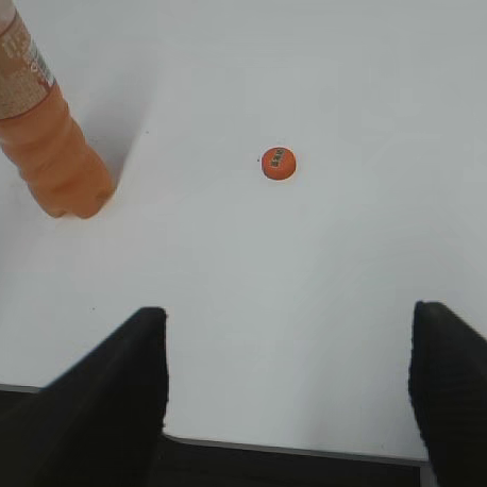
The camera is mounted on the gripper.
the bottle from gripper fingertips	309 mm.
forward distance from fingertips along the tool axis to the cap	332 mm.
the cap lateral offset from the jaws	3 mm to the left.
